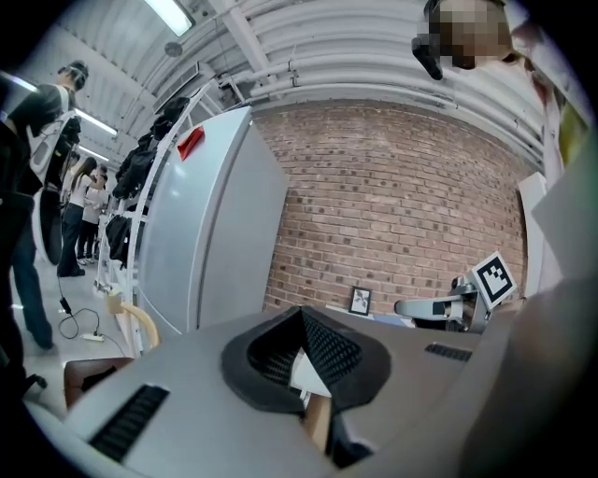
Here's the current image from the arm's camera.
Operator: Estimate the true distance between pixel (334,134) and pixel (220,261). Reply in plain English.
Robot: It's about 118.5cm.
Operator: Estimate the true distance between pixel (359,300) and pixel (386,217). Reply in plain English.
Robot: It's about 52.2cm.
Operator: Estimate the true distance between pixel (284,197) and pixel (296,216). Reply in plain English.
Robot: It's about 14.8cm.
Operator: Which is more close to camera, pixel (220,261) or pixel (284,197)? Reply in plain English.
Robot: That's pixel (220,261).
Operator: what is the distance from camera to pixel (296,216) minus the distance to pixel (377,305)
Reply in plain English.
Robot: by 22.0cm
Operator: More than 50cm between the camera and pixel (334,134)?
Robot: Yes.
